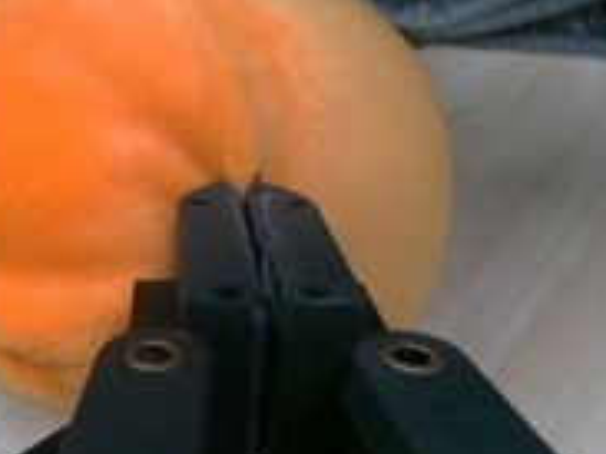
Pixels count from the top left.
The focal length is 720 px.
Question: Depth reading at point (170, 425)?
Answer: Approximately 6.2 centimeters.

Question: Which is the far one, point (210, 48) or point (418, 150)?
Answer: I'd go with point (418, 150).

Question: Estimate the distance that separates point (170, 425) and point (587, 419).
Answer: Around 15.9 centimeters, point to point.

